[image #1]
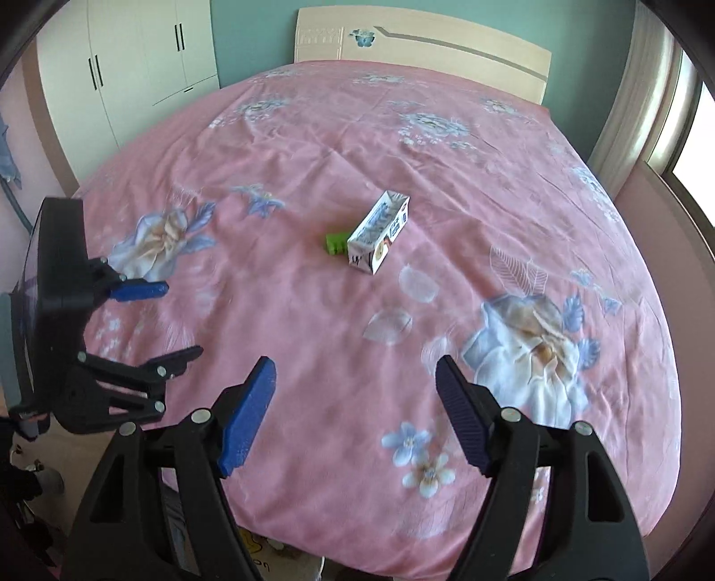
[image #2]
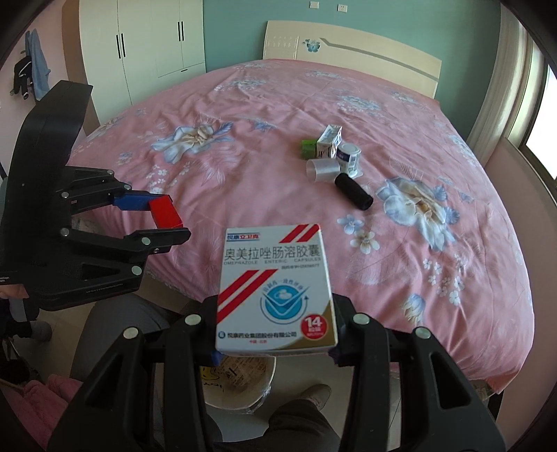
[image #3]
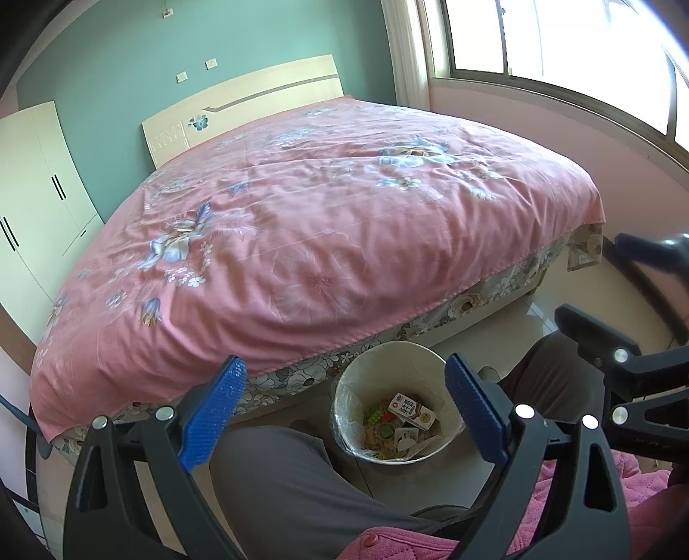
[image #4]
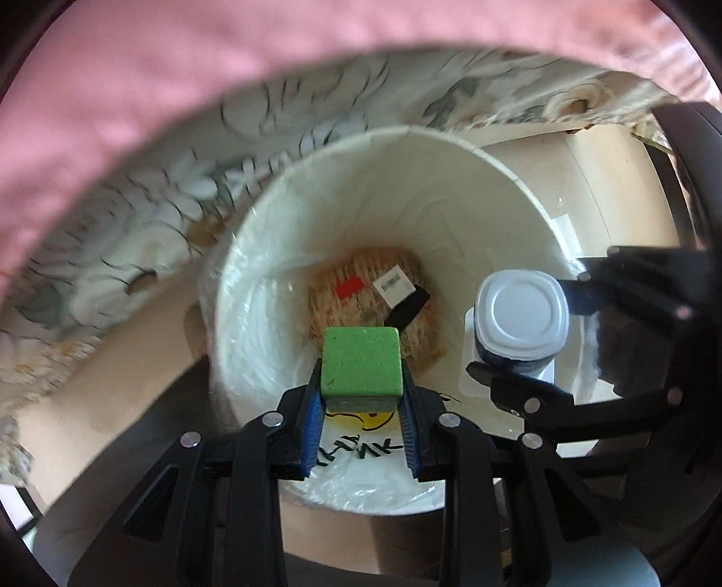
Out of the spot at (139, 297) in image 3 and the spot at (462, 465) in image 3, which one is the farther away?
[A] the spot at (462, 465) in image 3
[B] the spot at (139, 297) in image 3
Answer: A
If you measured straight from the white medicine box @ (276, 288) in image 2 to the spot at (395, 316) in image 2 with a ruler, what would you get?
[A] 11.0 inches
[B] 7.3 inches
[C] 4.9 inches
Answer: A
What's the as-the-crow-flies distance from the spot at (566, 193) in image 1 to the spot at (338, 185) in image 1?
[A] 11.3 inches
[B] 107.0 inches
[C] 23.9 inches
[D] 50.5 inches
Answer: C
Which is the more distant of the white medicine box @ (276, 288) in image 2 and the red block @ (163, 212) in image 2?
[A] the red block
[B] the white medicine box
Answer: A
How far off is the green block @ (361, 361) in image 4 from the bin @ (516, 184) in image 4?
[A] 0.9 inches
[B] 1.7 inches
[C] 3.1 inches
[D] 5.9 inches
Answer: D
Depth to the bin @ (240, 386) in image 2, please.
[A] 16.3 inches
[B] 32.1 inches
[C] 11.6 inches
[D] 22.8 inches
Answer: D
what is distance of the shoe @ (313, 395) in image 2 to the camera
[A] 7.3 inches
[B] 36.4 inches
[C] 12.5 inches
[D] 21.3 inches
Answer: D
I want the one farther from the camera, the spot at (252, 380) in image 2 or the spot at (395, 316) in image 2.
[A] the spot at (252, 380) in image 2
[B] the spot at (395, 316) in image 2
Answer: A
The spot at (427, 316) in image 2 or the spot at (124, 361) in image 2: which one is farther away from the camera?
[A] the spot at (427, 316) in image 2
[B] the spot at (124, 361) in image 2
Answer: A
